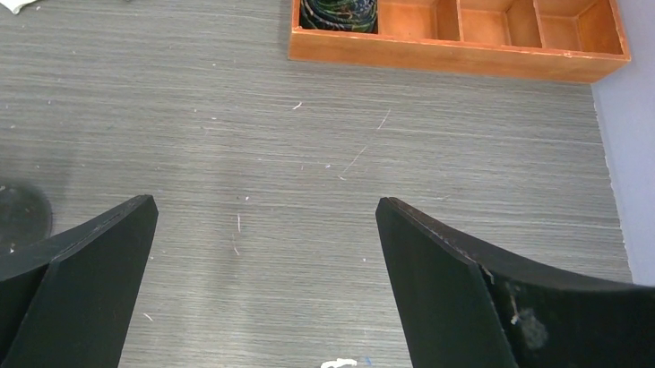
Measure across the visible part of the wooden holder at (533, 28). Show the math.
Physical size: about 34.8 cm
Edges: (292, 11), (617, 11)
Size in pixels = 617 - 292 = 325 px
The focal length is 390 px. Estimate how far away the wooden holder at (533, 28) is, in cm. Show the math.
Depth = focal length * physical size / size in pixels = 390 * 34.8 / 325 = 41.8 cm
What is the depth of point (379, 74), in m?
0.427
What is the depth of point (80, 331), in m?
0.093
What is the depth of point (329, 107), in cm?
41.2
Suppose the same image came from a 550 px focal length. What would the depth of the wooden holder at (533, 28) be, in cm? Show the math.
Depth = focal length * physical size / size in pixels = 550 * 34.8 / 325 = 58.9 cm
